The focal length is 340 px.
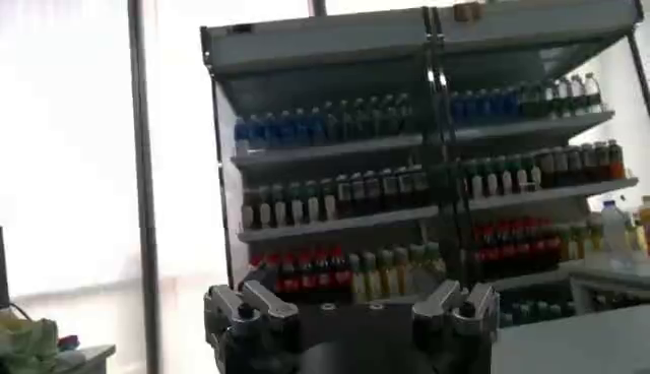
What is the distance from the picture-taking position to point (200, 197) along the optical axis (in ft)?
6.701

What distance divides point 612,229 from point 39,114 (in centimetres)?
300.4

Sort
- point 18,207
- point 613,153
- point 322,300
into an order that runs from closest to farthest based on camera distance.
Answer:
point 322,300
point 613,153
point 18,207

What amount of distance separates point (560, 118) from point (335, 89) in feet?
3.788

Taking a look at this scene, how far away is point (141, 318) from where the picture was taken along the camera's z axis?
6.383 feet

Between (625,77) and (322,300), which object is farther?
(625,77)

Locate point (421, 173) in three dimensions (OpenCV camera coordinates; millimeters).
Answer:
(449, -85, 1567)

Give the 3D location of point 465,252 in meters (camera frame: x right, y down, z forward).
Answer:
(0.560, 0.245, 1.340)

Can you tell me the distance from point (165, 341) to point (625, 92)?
326.6cm

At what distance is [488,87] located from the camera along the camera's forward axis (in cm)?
192.4

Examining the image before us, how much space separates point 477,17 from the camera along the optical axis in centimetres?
160.8

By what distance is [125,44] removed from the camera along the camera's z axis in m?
2.167

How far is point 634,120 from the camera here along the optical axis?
215.2 centimetres

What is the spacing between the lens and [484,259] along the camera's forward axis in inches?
57.70

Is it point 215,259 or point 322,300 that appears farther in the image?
point 215,259

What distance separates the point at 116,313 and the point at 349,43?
1972 millimetres

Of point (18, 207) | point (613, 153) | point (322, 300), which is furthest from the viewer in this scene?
point (18, 207)

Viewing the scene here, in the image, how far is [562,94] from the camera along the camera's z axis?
1.690m

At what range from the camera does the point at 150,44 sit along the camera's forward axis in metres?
2.177

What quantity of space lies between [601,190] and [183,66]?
7.985 ft

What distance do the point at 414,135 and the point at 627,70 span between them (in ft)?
5.660

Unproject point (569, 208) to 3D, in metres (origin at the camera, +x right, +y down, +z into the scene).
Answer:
(1.374, 0.098, 1.876)

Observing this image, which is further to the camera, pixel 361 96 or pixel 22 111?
pixel 22 111
